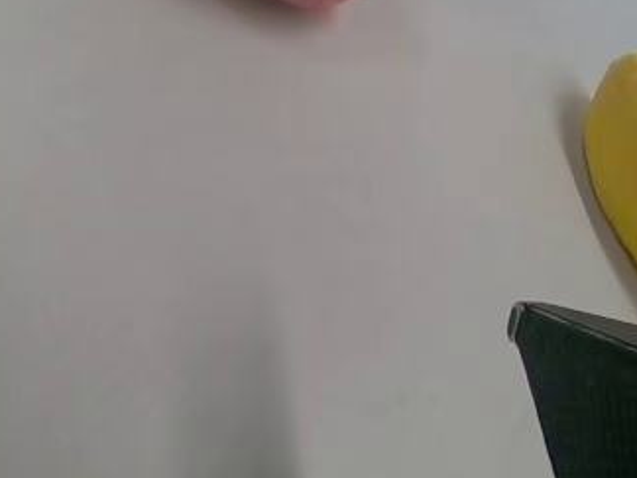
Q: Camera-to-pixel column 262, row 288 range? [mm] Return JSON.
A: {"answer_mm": 175}
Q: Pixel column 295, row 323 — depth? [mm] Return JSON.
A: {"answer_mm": 173}
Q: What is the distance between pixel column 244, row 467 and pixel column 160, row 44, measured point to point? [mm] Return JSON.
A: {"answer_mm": 121}
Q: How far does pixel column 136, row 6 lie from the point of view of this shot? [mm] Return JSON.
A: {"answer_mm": 217}
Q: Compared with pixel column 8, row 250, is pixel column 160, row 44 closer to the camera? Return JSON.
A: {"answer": false}
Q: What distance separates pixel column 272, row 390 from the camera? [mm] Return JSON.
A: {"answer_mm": 160}
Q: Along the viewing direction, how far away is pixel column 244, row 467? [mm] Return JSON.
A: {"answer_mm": 146}
